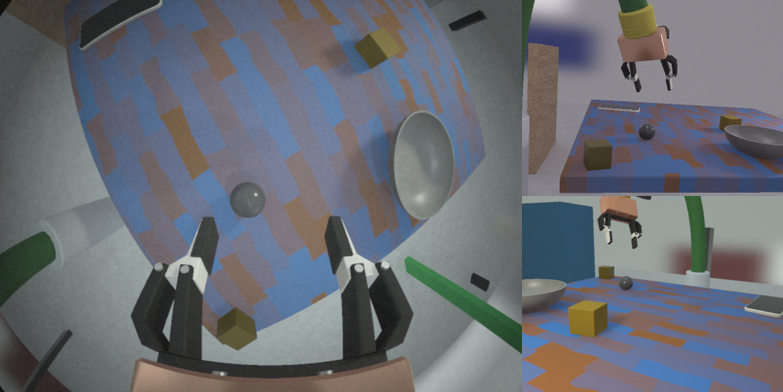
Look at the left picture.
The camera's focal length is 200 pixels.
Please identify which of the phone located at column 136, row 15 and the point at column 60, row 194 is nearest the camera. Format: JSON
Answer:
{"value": "phone located at column 136, row 15"}
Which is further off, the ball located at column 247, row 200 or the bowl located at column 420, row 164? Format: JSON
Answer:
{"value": "bowl"}
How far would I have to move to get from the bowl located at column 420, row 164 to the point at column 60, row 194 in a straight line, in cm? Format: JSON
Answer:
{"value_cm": 164.7}
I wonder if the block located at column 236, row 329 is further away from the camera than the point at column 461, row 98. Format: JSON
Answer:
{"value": false}
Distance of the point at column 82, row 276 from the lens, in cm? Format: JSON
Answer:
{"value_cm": 93.9}
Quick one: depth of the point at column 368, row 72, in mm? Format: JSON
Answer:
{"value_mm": 235}
